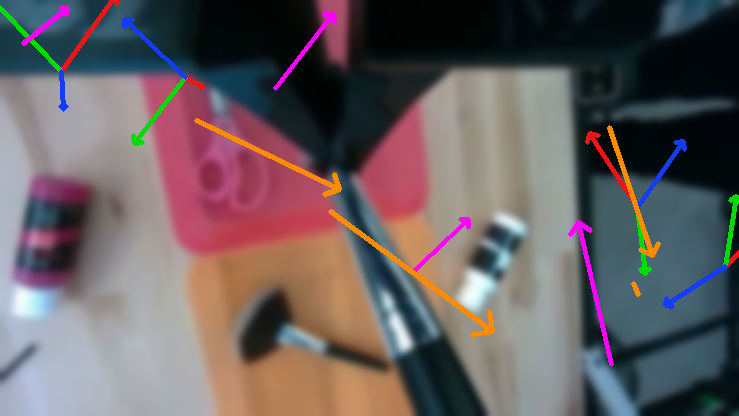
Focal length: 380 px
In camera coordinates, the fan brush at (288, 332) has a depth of 338mm.
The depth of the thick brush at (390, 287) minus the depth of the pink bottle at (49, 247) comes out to -177mm.
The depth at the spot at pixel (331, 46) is 325mm.
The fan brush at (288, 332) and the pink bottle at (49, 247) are 189mm apart.
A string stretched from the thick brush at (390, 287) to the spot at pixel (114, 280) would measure 308mm.
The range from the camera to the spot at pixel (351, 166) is 102mm.
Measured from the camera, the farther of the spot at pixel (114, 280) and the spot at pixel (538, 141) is the spot at pixel (538, 141).
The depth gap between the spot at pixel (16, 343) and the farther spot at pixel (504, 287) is 121mm.
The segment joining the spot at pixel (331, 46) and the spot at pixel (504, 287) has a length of 300mm.
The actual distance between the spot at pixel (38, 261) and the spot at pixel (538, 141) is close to 444mm.
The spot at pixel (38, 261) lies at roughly 258mm from the camera.
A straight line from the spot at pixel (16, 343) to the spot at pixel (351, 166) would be 347mm long.
